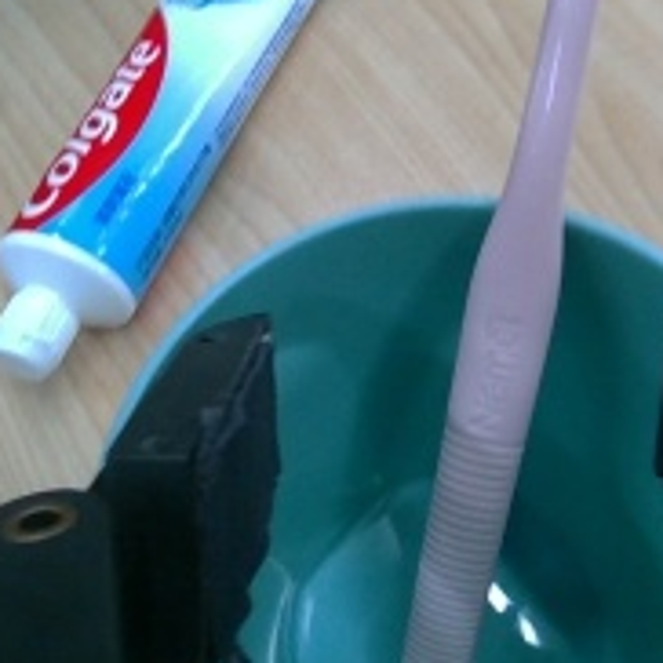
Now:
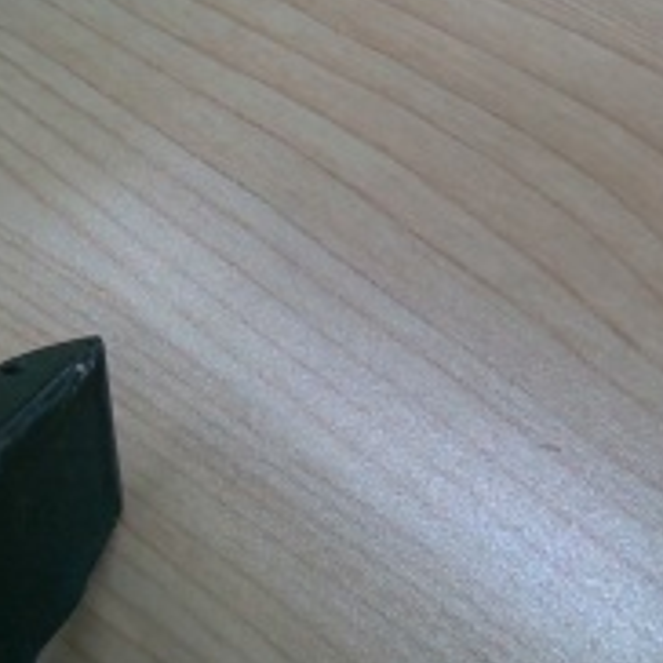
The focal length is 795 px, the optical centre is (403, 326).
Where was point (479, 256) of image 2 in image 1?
out of view
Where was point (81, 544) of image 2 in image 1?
on the gripper
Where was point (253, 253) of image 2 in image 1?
out of view
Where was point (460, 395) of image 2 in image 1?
out of view
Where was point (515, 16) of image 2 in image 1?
out of view
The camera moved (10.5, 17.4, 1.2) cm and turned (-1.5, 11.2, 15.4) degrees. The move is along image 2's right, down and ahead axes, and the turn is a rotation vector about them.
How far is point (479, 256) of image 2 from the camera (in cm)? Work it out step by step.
Match in image 1: out of view, so can't triangulate
Depth: about 11.6 cm
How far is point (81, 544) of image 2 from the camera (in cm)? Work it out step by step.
Match in image 1: it moves with the camera, so can't triangulate
Depth: about 7.8 cm
